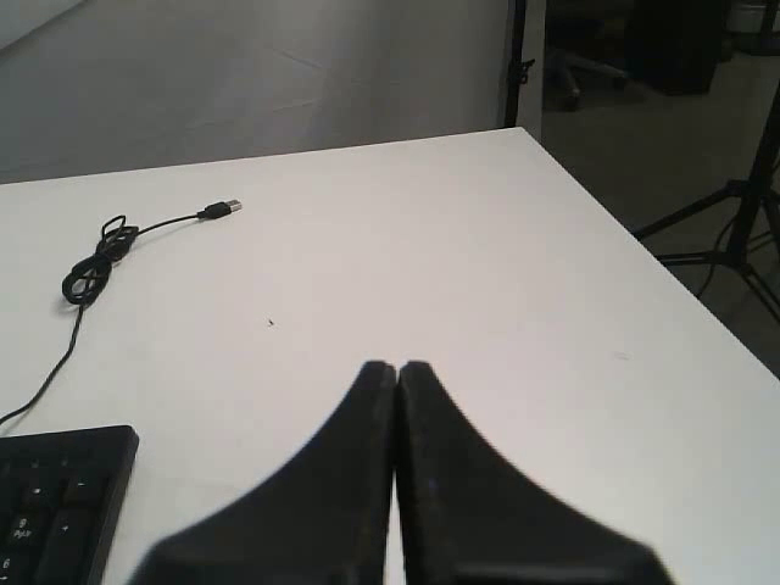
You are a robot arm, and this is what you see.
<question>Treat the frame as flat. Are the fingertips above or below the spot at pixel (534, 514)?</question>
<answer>The fingertips appear above the spot at pixel (534, 514) in the frame.</answer>
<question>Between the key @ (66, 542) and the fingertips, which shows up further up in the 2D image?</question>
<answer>The fingertips are further up in the 2D image.</answer>
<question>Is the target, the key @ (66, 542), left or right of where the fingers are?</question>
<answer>Going by the photo, left.</answer>
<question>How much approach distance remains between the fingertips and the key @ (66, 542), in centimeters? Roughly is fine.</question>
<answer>The key @ (66, 542): 11 cm.</answer>
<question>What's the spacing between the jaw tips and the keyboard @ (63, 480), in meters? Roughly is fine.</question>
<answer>About 0.25 m straight-line.</answer>
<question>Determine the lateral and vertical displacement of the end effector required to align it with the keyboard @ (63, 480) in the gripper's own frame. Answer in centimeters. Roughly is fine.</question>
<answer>You'd move 16 cm left and 13 cm down.</answer>
